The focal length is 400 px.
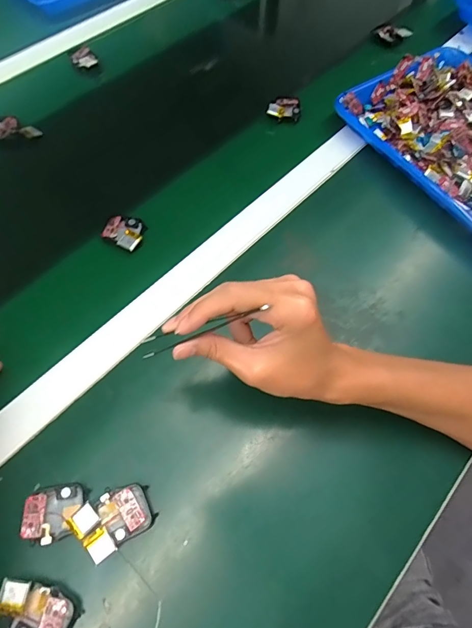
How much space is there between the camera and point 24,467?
345 mm

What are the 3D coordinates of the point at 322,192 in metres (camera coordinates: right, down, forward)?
(0.107, -0.150, 0.498)

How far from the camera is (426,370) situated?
33.6 cm

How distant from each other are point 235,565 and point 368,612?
0.105m

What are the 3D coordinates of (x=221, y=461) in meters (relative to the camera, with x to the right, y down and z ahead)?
(-0.012, 0.130, 0.353)

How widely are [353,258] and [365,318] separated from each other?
8.3cm

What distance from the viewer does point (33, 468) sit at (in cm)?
34.6

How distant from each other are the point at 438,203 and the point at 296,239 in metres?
0.183

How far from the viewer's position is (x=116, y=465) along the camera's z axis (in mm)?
351

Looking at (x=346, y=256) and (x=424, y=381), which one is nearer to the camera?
(x=424, y=381)

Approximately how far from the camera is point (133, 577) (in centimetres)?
31.2

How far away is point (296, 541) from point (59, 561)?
0.614 ft

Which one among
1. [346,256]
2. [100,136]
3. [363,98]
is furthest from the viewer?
[100,136]

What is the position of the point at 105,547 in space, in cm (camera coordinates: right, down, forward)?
(-10.0, 17.9, 30.7)

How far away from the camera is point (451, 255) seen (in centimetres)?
46.9

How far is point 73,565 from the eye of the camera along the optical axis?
31.4cm

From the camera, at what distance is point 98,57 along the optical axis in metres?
0.601

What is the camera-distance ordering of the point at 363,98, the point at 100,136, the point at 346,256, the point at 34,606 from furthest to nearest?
the point at 100,136 → the point at 363,98 → the point at 346,256 → the point at 34,606

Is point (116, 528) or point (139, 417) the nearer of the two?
point (116, 528)

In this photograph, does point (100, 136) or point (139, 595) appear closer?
point (139, 595)

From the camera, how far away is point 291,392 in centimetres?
30.4

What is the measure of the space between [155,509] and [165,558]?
37 millimetres

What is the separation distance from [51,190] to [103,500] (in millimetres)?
954
